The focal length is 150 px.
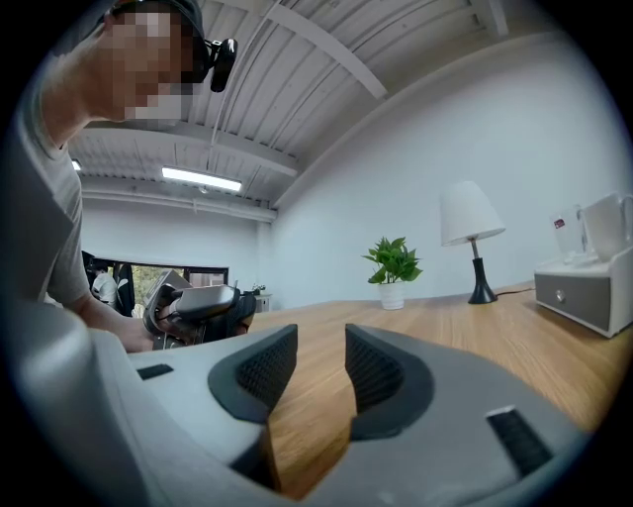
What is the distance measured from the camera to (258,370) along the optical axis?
62mm

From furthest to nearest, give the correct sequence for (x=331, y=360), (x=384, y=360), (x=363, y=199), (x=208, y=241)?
(x=208, y=241)
(x=363, y=199)
(x=331, y=360)
(x=384, y=360)

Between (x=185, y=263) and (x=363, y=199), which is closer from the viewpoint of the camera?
(x=363, y=199)

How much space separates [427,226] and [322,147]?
1.796 meters

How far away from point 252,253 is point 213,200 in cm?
144.5

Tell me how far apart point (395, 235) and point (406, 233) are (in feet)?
0.320

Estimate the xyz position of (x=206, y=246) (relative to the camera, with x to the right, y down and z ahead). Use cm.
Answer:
(-239.5, -10.6, 280.3)

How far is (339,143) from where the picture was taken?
1.746 m

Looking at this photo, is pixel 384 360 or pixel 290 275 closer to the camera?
pixel 384 360

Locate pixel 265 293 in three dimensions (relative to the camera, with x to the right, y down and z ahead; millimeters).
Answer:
(-922, 766, 2549)

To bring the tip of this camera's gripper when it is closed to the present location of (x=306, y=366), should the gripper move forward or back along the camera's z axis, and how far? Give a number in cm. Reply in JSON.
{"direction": "forward", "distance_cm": 8.3}

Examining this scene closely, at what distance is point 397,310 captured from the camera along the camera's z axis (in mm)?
484

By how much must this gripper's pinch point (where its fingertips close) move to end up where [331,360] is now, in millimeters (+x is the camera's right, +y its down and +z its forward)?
(31, 121, 98)

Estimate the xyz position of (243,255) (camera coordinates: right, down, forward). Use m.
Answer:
(-1.681, 0.116, 3.232)

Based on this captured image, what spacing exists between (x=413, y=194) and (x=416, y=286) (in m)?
0.753

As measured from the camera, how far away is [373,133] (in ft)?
4.533

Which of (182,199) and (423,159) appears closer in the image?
(423,159)

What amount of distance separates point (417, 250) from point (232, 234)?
3480mm

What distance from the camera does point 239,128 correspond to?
5.480ft

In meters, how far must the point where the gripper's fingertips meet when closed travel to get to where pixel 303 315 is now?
0.531

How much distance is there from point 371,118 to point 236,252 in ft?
11.291

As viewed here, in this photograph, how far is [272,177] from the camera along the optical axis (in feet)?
9.173

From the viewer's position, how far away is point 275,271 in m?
2.973

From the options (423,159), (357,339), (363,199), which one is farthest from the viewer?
(363,199)

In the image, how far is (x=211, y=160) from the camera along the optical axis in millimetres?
2108

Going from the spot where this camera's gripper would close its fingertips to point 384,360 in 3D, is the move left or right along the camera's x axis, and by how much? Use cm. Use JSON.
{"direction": "right", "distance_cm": 4.0}

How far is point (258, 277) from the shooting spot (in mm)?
3283
